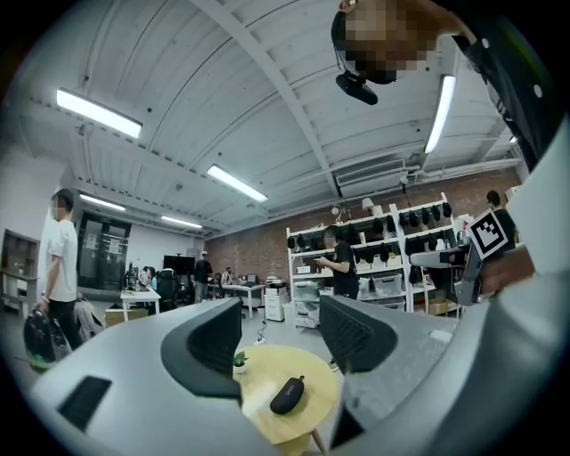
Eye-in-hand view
**What's the 3D distance the spot at <239, 201> to the spot at <305, 341>, in metres? Leave out the unit.**
3.13

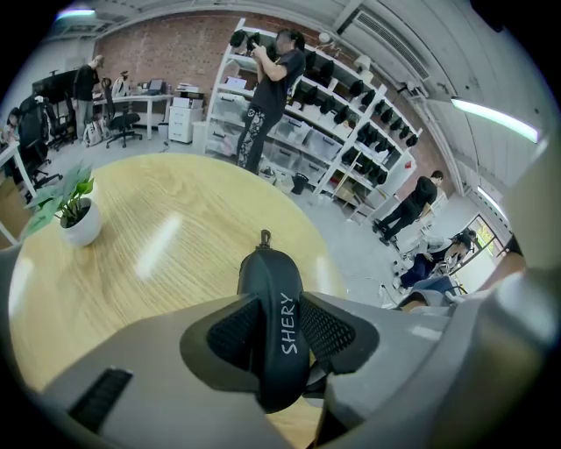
**What's the 3D distance the spot at <269, 137> to the case at <273, 285>, in metres? Leave out the unit.**
2.09

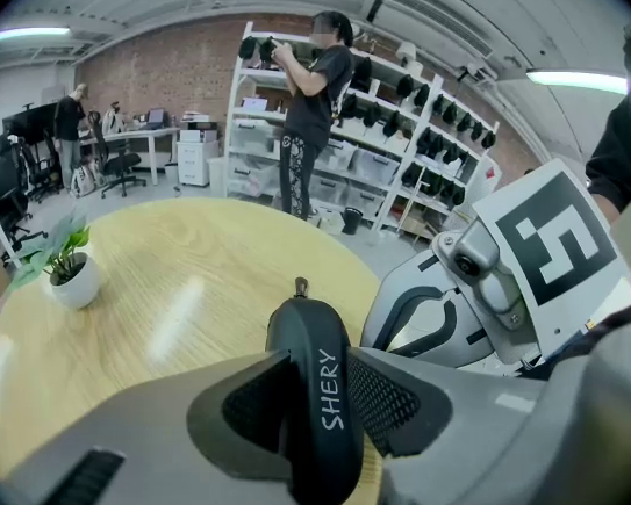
**What's the 3D distance the round wooden table at <170, 300> to the spot at <359, 330>, in metres? Leave out the unit.**
0.22

